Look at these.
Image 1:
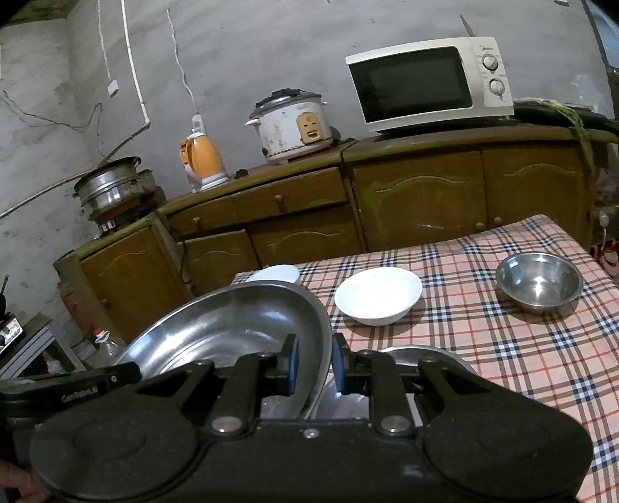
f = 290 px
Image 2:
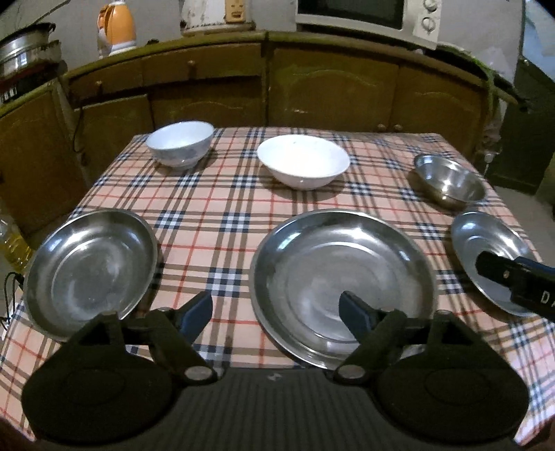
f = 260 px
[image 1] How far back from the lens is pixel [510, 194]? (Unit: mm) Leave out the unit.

636

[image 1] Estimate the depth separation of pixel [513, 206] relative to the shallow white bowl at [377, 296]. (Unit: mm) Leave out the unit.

121

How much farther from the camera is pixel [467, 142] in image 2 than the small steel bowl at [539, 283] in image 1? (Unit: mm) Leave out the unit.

284

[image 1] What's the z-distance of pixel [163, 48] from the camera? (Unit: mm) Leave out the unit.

1107

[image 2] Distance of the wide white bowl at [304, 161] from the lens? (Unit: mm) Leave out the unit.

449

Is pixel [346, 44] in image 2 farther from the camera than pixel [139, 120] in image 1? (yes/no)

No.

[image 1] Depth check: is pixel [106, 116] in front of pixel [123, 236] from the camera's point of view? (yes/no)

No.

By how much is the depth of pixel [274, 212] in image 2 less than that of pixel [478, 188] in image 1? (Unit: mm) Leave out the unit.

288

